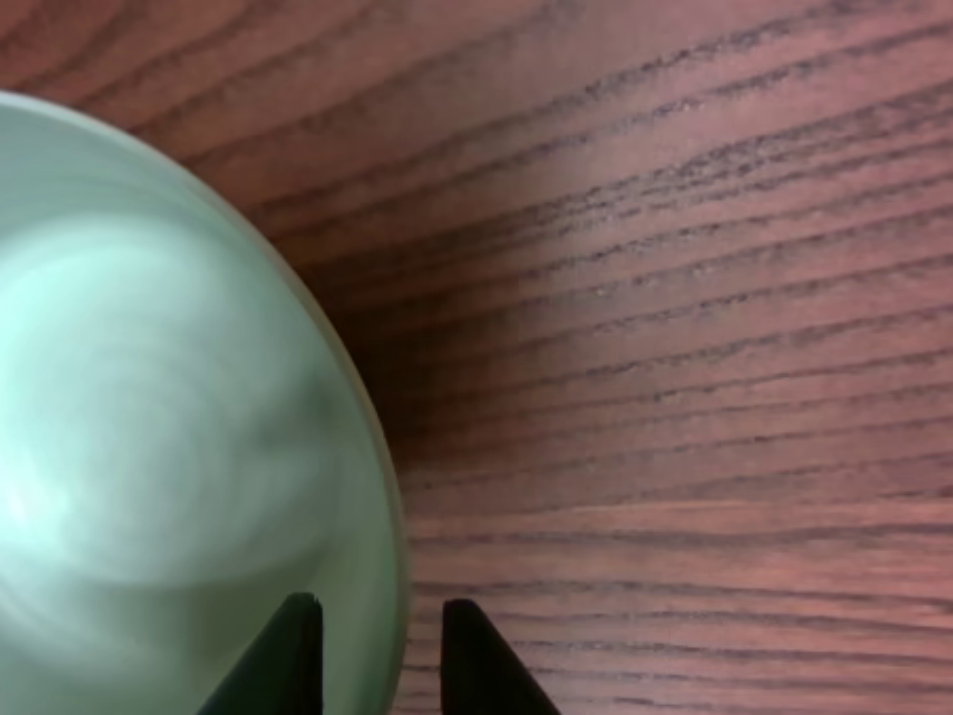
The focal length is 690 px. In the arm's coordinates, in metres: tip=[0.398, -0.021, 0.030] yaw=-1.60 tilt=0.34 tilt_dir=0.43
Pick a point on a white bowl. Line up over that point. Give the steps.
White bowl: at (49, 456)
Spot straight below the gripper: (412, 529)
Error right in the image ~ -0.068 m
Error up in the image ~ 0.014 m
Image right, in the arm's axes = (cos(yaw), sin(yaw)) = (cos(-1.60), sin(-1.60)) = (-0.029, -1.000)
Image up, in the arm's axes = (-sin(yaw), cos(yaw)) = (1.000, -0.029)
Move = error right * image right + error up * image up = -0.068 * (-0.029, -1.000) + 0.014 * (1.000, -0.029) = (0.016, 0.068) m
New position = tip + move = (0.398, -0.021) + (0.016, 0.068) = (0.414, 0.047) m
Distance to move = sqrt(0.016**2 + 0.068**2) = 0.070 m
Lined up to begin with (within 0.02 m)? 0.070 >= 0.02, so no
